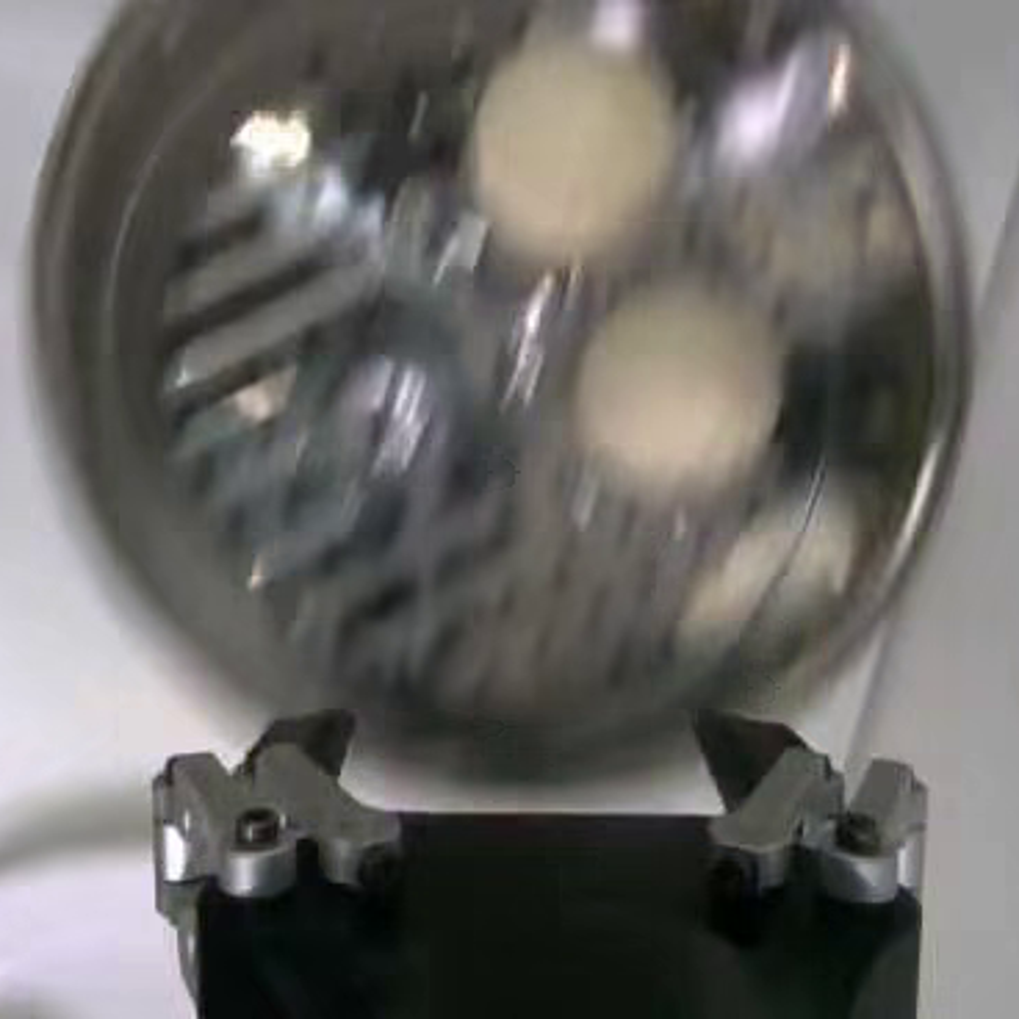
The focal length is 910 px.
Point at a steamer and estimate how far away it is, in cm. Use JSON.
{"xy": [281, 416], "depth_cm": 33.2}
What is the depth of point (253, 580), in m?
0.327
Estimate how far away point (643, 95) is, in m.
0.304
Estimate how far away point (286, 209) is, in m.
0.331
